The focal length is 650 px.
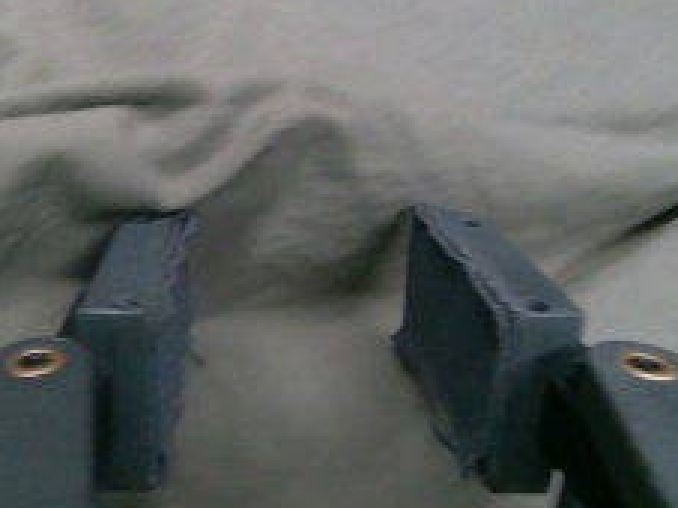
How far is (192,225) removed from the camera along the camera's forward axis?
0.305 ft

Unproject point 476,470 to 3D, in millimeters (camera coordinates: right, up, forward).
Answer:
(16, -27, 84)

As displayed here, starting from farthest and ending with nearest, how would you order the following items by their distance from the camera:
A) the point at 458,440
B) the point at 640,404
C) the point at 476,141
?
1. the point at 476,141
2. the point at 458,440
3. the point at 640,404

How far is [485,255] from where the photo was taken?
8.9cm

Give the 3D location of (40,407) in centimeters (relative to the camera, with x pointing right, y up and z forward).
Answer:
(-2.7, -1.4, 5.7)

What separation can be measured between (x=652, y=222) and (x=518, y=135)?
0.110 ft

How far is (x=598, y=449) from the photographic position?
6.7cm

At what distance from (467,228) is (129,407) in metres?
0.05

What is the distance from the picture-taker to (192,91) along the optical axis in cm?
9.7

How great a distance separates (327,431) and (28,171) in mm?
55

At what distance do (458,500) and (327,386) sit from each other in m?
0.02

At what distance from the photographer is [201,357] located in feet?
0.30

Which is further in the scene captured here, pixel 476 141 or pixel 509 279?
pixel 476 141

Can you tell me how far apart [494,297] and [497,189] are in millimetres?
37

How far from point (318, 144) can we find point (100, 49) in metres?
0.04

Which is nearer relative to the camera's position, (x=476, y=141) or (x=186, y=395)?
(x=186, y=395)

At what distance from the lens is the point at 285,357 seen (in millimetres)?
95

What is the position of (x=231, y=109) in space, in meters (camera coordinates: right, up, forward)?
(-0.017, 0.023, 0.099)

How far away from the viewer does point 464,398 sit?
0.09m

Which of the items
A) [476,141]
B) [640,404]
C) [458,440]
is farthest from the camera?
[476,141]

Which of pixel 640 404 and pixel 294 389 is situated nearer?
pixel 640 404

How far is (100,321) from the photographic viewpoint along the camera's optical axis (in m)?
0.07

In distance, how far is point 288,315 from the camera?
0.325 feet
